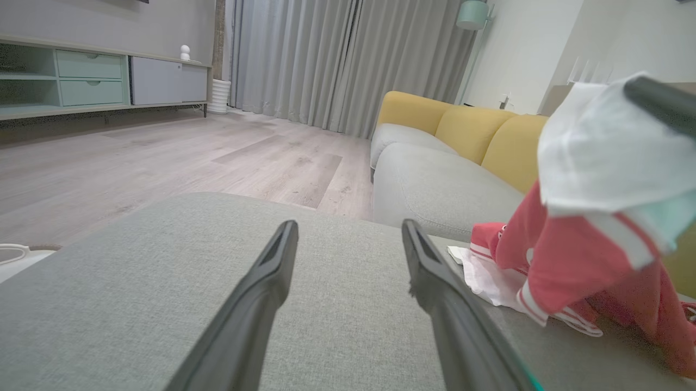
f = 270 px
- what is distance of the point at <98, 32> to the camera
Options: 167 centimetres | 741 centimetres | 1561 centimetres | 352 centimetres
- 167 centimetres
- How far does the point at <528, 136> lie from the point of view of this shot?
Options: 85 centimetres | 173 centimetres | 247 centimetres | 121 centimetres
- 121 centimetres
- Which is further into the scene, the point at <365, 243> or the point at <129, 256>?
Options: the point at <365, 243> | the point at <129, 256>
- the point at <365, 243>
